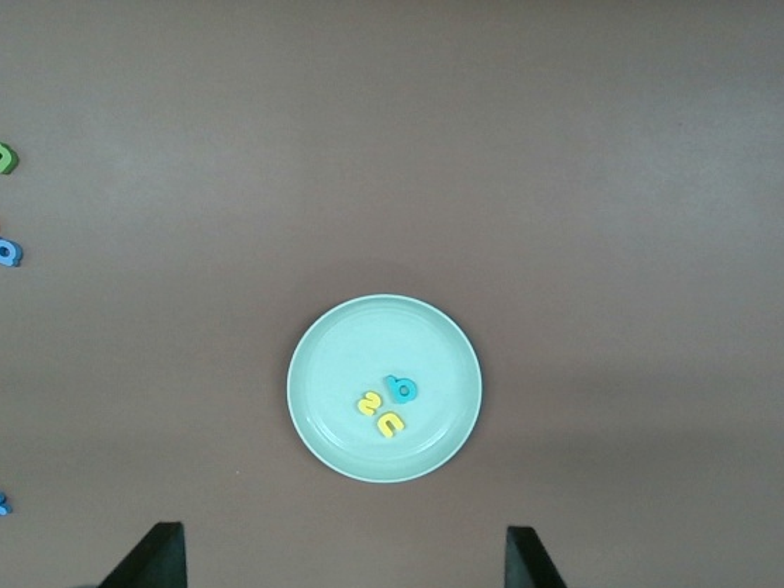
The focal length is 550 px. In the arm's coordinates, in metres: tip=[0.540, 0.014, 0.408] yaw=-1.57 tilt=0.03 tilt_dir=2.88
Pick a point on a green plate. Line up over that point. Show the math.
Green plate: pixel (356, 353)
Spot straight below the gripper: (374, 342)
Gap right in the image ≈ -0.019 m
Gap up in the image ≈ -0.012 m
Image right, in the arm's axes = (cos(yaw), sin(yaw)) = (cos(-1.57), sin(-1.57)) = (0.001, -1.000)
Image up, in the arm's axes = (-sin(yaw), cos(yaw)) = (1.000, 0.001)
Move = gap right × image right + gap up × image up = -0.019 × (0.001, -1.000) + (-0.012) × (1.000, 0.001) = (-0.012, 0.019) m
Target = tip + move = (0.540, 0.014) + (-0.012, 0.019) = (0.528, 0.033) m
Distance to move = √((-0.012)² + 0.019²) = 0.022 m
Lined up before the move (within 0.02 m)? 0.022 ≥ 0.02, so no
